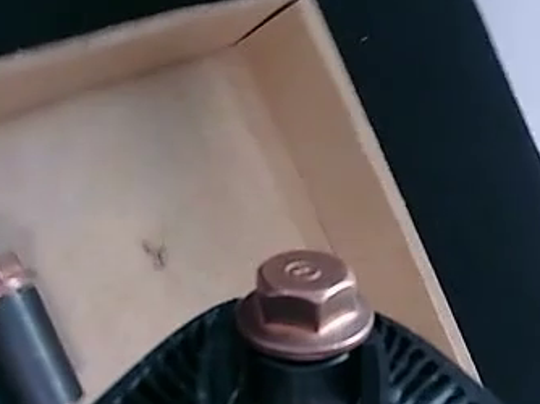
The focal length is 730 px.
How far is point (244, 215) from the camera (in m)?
0.255
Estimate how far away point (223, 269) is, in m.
0.247
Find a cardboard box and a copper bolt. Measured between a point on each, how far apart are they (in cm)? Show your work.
Cardboard box: at (202, 133), depth ≈ 25.0 cm
Copper bolt: at (306, 314), depth ≈ 11.3 cm
Offset across the image ≈ 6.0 cm
Depth offset = 25.0 - 11.3 = 13.7 cm
Distance = √(offset across the image² + depth offset²) = √(6.0² + 13.7²) = 15.0 cm
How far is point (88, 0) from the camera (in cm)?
23.5
